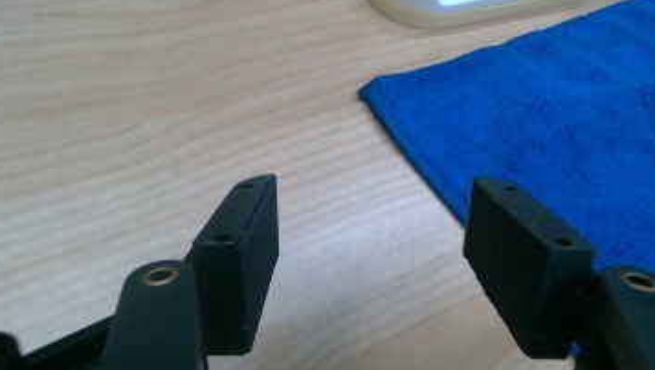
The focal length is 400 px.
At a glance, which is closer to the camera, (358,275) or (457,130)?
(358,275)

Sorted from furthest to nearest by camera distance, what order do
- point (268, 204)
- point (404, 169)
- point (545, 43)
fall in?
point (545, 43) > point (404, 169) > point (268, 204)

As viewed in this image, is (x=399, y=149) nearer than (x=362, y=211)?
No

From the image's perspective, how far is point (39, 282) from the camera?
0.126 m

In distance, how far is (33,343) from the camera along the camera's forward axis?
0.380 feet

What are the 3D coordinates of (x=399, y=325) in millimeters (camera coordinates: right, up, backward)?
(23, -46, -129)

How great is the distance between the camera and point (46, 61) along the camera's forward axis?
0.187 meters

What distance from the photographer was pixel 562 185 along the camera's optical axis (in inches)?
6.58

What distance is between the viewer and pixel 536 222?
0.076m

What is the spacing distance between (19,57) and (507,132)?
229 millimetres

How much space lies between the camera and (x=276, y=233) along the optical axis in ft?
0.339

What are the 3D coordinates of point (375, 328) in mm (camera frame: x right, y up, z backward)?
(15, -46, -128)

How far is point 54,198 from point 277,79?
0.349ft

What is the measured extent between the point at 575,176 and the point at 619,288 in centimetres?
12.9

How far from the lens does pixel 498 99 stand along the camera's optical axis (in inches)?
7.64

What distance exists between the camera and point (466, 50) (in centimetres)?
22.8

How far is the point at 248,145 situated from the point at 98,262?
0.230 feet

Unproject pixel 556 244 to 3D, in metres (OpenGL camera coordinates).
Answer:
(0.041, -0.011, -0.070)

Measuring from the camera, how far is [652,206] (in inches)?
6.53

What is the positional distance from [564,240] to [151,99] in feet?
0.557

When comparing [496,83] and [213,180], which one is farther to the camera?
[496,83]

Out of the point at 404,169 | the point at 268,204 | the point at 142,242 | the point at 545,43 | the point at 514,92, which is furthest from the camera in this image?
the point at 545,43

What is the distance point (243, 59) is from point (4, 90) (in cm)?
10.4
